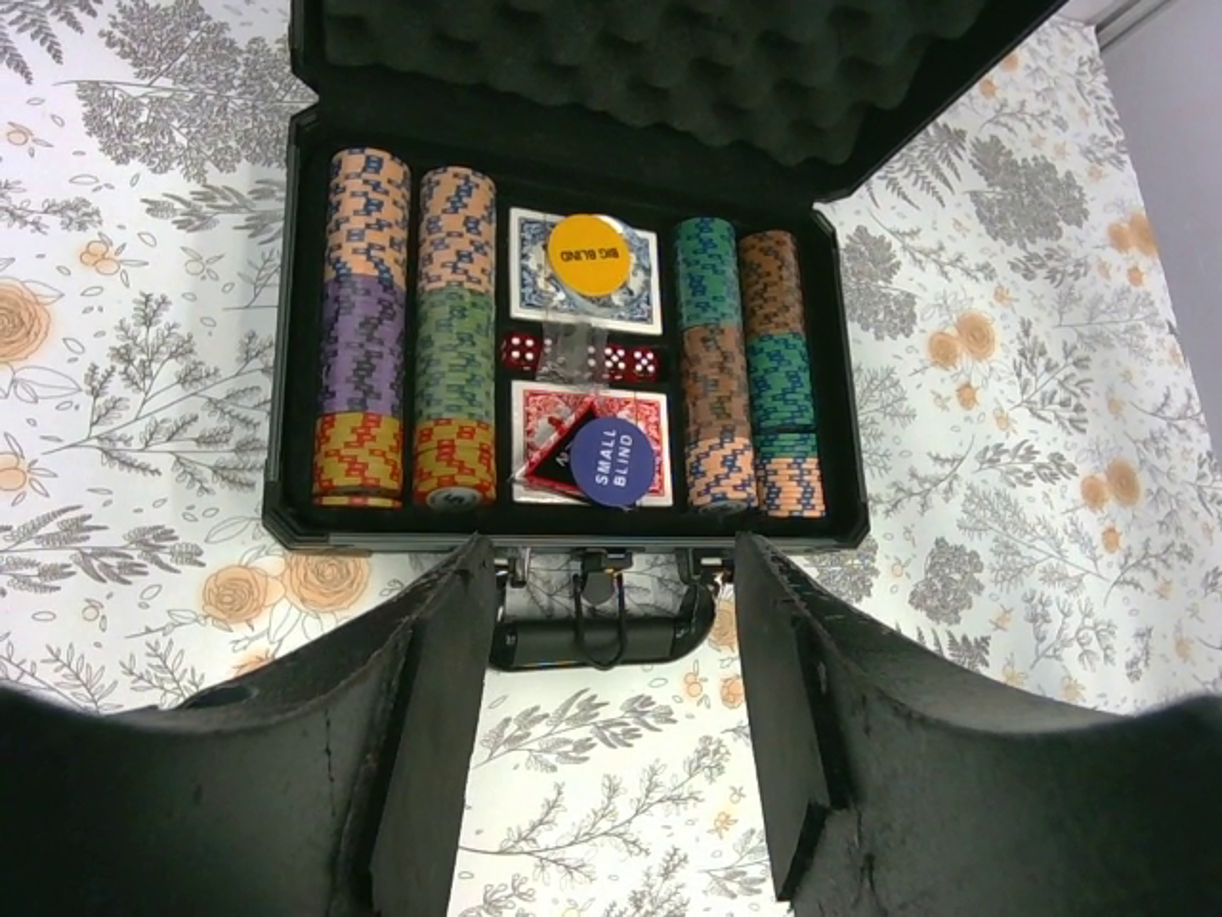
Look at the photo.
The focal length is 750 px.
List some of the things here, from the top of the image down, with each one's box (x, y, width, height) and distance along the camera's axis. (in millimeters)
1. black poker case: [263, 0, 799, 554]; 404 mm
2. yellow big blind button: [548, 214, 82, 82]; 412 mm
3. red die: [500, 331, 40, 42]; 400 mm
4. red die: [605, 344, 25, 38]; 423 mm
5. red die: [626, 348, 33, 34]; 427 mm
6. purple poker chip: [571, 416, 86, 90]; 390 mm

